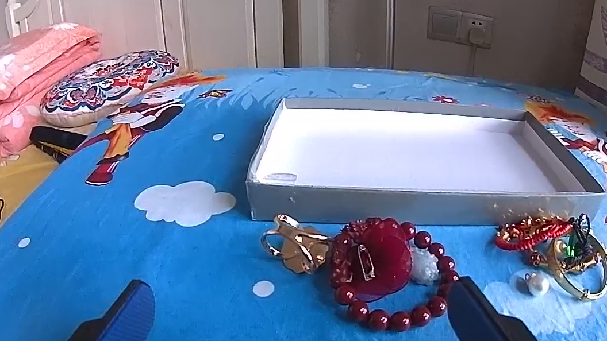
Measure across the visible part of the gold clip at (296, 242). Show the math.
True size ~ 2.7 cm
Opposite edges: (283, 264), (306, 226)
Size in the image = sqrt((306 - 283)**2 + (264 - 226)**2) = 44 px
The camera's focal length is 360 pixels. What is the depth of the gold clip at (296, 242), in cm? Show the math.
Distance = focal length * true size / size in the image = 360 * 2.7 / 44 = 22.1 cm
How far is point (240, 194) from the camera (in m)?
0.28
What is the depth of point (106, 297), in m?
0.19
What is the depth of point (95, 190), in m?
0.29
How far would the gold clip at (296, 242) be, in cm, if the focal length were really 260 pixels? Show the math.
Distance = focal length * true size / size in the image = 260 * 2.7 / 44 = 16.0 cm
